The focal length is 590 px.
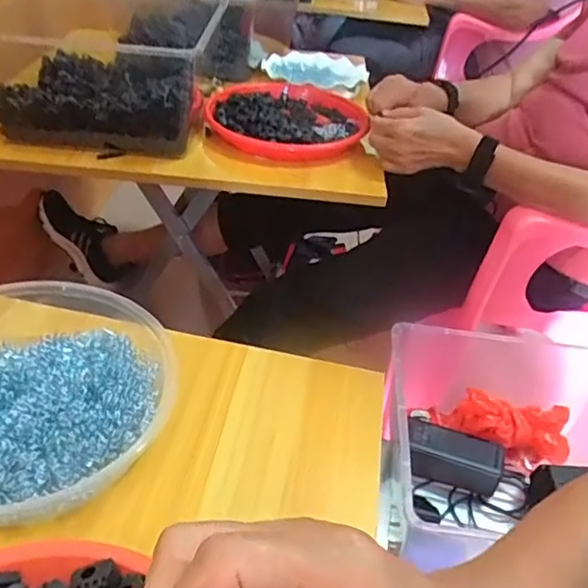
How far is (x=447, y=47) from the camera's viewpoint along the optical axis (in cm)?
155.4

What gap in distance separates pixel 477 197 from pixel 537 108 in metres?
0.169

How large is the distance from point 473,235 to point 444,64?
0.928m

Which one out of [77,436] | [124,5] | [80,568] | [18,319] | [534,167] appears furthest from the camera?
[124,5]

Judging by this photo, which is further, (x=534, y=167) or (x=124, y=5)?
(x=124, y=5)

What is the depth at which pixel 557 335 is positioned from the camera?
3.040ft

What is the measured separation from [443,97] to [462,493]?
0.559 m

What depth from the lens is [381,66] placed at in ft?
5.240

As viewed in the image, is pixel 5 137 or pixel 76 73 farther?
pixel 76 73

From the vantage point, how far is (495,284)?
2.606 ft

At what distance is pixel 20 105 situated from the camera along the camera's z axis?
743 millimetres

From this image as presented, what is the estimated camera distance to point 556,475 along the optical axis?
2.299 feet

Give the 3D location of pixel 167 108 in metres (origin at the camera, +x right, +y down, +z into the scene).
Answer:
(-0.160, -0.234, 0.743)

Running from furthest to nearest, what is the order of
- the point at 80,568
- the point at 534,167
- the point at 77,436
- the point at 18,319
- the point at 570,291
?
the point at 570,291 → the point at 534,167 → the point at 18,319 → the point at 77,436 → the point at 80,568

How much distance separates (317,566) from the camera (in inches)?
7.01

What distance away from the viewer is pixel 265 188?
0.741 metres

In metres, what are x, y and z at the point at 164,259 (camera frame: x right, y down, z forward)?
(-0.282, -0.074, 1.269)

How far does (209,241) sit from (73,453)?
0.850 m

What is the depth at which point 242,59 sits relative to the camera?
99.8 cm

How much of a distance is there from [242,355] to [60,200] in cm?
89.0

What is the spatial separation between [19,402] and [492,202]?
25.73 inches

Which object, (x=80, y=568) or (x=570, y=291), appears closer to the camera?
(x=80, y=568)

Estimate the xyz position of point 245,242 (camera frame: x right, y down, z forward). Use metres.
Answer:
(-0.103, -0.107, 1.239)
